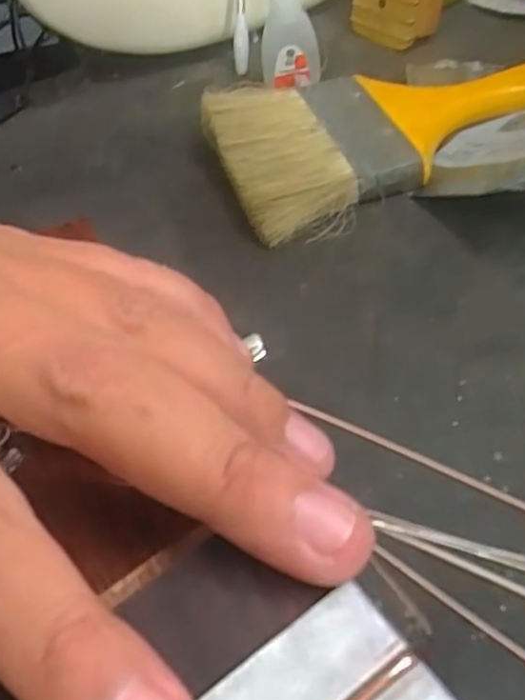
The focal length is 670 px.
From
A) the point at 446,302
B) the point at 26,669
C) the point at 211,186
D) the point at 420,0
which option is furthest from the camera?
the point at 420,0

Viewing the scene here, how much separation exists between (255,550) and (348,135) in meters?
0.276

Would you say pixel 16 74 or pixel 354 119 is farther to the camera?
pixel 16 74

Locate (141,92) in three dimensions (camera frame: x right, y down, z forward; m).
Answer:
(-0.083, -0.177, 0.443)

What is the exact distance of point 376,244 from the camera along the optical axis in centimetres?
30.9

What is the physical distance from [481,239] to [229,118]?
0.490 ft

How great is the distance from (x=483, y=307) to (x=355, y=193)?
0.083 metres

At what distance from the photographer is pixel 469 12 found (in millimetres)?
448

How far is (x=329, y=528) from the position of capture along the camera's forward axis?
104mm

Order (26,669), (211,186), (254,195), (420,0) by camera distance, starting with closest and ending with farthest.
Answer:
(26,669) < (254,195) < (211,186) < (420,0)

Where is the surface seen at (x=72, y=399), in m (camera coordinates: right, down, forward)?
(-0.030, 0.008, 0.106)

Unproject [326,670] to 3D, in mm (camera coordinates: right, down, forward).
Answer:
(9, 45, 100)

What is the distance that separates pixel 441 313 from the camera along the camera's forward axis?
0.282 m

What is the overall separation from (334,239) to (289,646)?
23.1cm

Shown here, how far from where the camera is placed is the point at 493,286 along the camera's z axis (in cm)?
28.9

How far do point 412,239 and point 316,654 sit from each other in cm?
23.8

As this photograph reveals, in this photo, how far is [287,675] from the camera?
0.100 m

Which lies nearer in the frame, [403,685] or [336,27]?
[403,685]

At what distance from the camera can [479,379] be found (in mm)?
257

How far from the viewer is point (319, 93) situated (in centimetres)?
36.8

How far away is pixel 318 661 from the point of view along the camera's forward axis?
10.1 cm

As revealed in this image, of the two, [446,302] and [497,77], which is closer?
[446,302]

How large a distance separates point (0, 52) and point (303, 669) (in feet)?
1.515
